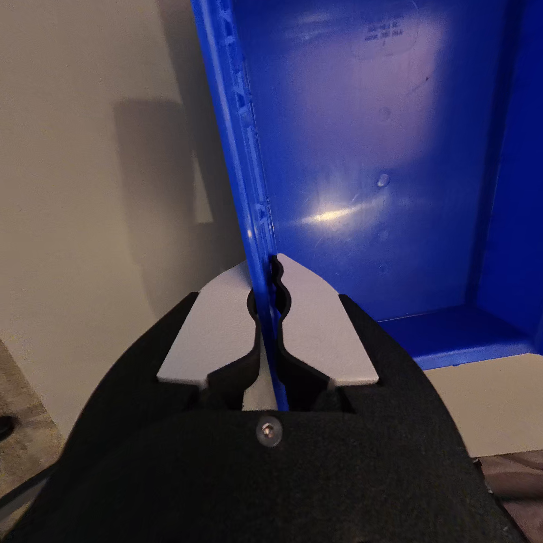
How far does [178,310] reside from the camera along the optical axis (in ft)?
0.281

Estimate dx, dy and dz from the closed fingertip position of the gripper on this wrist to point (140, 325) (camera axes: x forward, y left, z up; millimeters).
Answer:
(70, 122, -59)

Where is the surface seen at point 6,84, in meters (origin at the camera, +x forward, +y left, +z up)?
(0.148, 0.173, 0.122)

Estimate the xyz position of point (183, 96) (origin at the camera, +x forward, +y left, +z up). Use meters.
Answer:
(0.155, 0.060, 0.119)

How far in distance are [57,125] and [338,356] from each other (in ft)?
0.749

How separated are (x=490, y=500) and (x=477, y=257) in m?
0.222

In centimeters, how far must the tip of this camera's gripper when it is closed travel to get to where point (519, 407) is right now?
37.3

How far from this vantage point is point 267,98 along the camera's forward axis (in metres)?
0.157

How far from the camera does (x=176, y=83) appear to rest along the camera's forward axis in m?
0.153

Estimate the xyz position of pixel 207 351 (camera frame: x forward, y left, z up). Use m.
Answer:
(0.071, 0.020, -0.025)

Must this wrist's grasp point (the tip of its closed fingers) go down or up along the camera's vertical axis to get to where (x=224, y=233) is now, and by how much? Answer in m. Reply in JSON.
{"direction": "up", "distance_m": 0.024}

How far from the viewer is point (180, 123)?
16.1cm

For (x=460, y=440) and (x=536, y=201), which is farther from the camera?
(x=536, y=201)

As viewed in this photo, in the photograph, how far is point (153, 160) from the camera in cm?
16.7

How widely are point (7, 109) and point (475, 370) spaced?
0.470m

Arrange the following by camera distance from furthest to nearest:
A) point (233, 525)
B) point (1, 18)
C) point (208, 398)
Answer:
point (1, 18), point (208, 398), point (233, 525)

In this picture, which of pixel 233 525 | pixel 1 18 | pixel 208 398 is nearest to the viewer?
pixel 233 525

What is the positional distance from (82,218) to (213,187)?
0.107m

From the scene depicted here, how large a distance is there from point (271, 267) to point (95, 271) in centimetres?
16.4

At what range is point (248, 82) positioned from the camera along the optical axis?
153 millimetres

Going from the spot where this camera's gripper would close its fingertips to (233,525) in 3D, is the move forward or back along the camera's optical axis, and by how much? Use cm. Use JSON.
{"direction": "back", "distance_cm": 10.7}

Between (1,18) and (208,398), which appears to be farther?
(1,18)

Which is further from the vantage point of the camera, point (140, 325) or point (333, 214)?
point (140, 325)

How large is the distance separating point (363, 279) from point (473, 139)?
0.132 metres

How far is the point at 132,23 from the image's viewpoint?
14.1cm

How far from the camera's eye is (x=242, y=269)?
0.364 feet

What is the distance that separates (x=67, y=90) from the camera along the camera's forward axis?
0.495 feet
